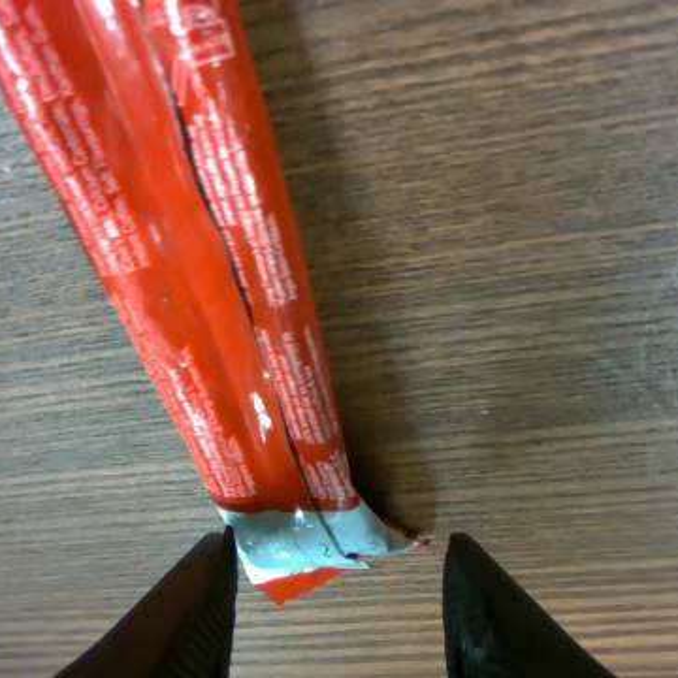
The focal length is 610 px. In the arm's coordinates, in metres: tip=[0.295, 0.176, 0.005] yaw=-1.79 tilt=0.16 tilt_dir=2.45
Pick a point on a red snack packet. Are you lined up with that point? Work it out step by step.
Red snack packet: at (95, 66)
Spot straight below the gripper: (338, 550)
Gap right in the image ≈ -0.027 m
Gap up in the image ≈ 0.069 m
Image right, in the arm's axes = (cos(yaw), sin(yaw)) = (cos(-1.79), sin(-1.79)) = (-0.217, -0.976)
Image up, in the arm's axes = (-sin(yaw), cos(yaw)) = (0.976, -0.217)
Move = gap right * image right + gap up * image up = -0.027 * (-0.217, -0.976) + 0.069 * (0.976, -0.217) = (0.073, 0.011) m
Goal = tip + move = (0.295, 0.176) + (0.073, 0.011) = (0.368, 0.187) m
Distance to move = sqrt(0.073^2 + 0.011^2) = 0.074 m
Lined up (within 0.02 m)? 0.074 >= 0.02, so no
